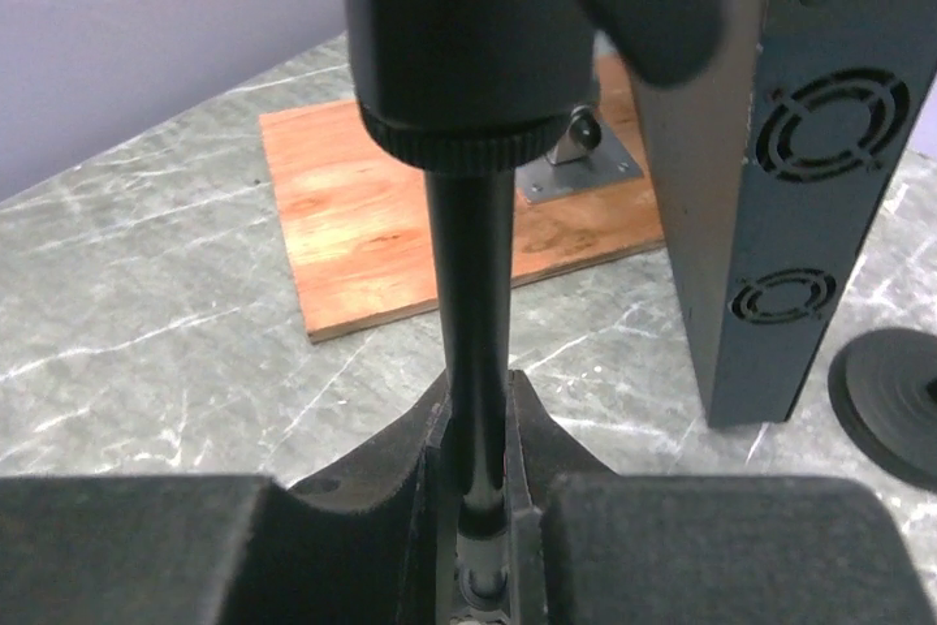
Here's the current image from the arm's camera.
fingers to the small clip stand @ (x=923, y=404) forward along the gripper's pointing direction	93 millimetres
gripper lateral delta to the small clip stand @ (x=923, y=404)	257 millimetres to the right
